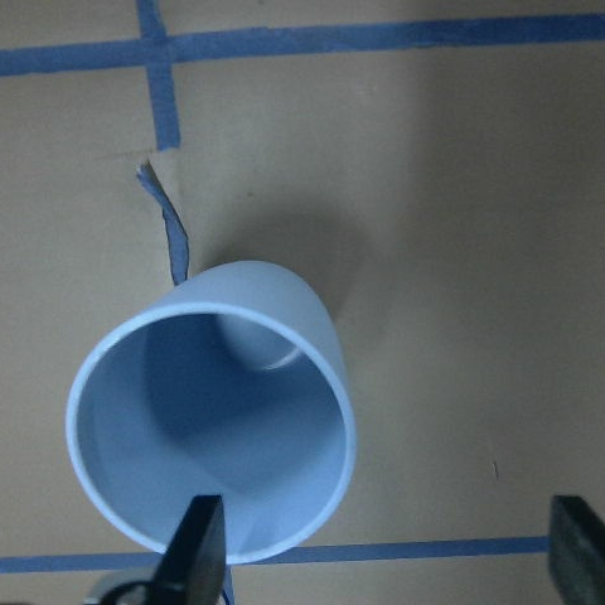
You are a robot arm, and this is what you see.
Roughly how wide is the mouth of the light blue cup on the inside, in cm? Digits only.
7.4
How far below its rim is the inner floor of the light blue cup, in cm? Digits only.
10.5
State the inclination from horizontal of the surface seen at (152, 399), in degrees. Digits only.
84
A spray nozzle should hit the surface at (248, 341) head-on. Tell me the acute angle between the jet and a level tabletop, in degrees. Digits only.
84
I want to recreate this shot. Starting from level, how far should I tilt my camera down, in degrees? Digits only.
73
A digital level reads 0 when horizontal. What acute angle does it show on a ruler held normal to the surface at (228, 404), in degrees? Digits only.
12
